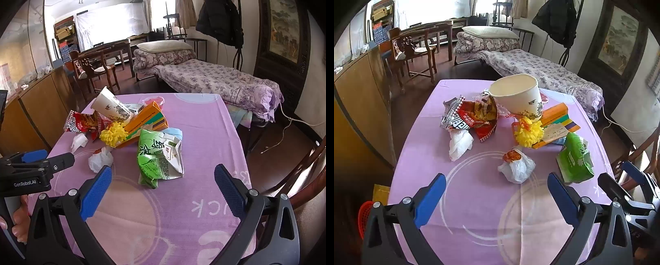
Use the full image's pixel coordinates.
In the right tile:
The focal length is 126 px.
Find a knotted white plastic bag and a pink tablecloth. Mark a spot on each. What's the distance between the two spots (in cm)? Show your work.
Knotted white plastic bag: at (517, 167), depth ≈ 17.0 cm
Pink tablecloth: at (476, 204), depth ≈ 15.8 cm
Difference in the image plane ≈ 7.7 cm
Depth difference = 17.0 − 15.8 = 1.2 cm
Distance = √(difference in the image plane² + depth difference²) = √(7.7² + 1.2²) = 7.8 cm
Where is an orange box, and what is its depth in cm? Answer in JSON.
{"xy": [556, 115], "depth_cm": 22.0}
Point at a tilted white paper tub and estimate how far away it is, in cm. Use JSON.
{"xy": [517, 95], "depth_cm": 16.1}
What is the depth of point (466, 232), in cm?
13.1
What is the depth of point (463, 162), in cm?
19.5
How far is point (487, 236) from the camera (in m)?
0.131
